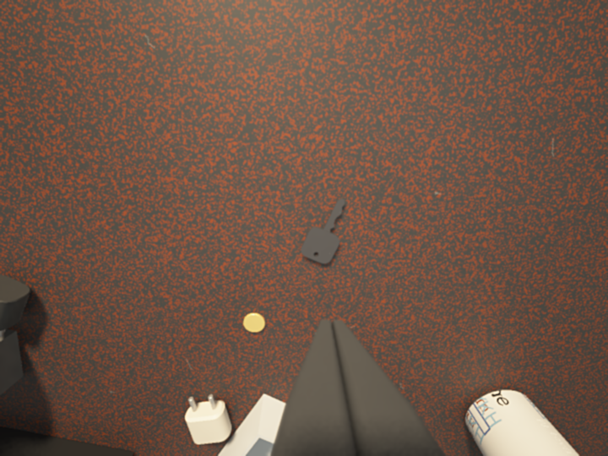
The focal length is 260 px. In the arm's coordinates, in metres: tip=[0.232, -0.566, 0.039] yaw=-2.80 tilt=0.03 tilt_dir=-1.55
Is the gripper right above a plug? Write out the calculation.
Plug: pixel (208, 420)
Where the gripper would land: (318, 250)
Gap right in the image ≈ -0.097 m
Gap up in the image ≈ -0.167 m
Image right, in the arm's axes = (cos(yaw), sin(yaw)) = (cos(-2.80), sin(-2.80)) = (-0.942, -0.335)
Image up, in the arm's axes = (-sin(yaw), cos(yaw)) = (0.335, -0.942)
Move = gap right × image right + gap up × image up = -0.097 × (-0.942, -0.335) + (-0.167) × (0.335, -0.942) = (0.035, 0.190) m
Target = tip + move = (0.232, -0.566) + (0.035, 0.190) = (0.267, -0.376) m
Length of the move = √(0.035² + 0.190²) = 0.193 m
Lined up (within 0.02 m)? 0.193 ≥ 0.02, so no
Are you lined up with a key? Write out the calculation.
Key: pixel (323, 238)
Where the gripper would land: (318, 250)
Gap right in the image ≈ 0.003 m
Gap up in the image ≈ 0.011 m
Image right, in the arm's axes = (cos(yaw), sin(yaw)) = (cos(-2.80), sin(-2.80)) = (-0.942, -0.335)
Image up, in the arm's axes = (-sin(yaw), cos(yaw)) = (0.335, -0.942)
Move = gap right × image right + gap up × image up = 0.003 × (-0.942, -0.335) + 0.011 × (0.335, -0.942) = (0.001, -0.011) m
Target = tip + move = (0.232, -0.566) + (0.001, -0.011) = (0.233, -0.577) m
Length of the move = √(0.001² + (-0.011)²) = 0.011 m
Lined up (within 0.02 m)? 0.011 < 0.02, so yes
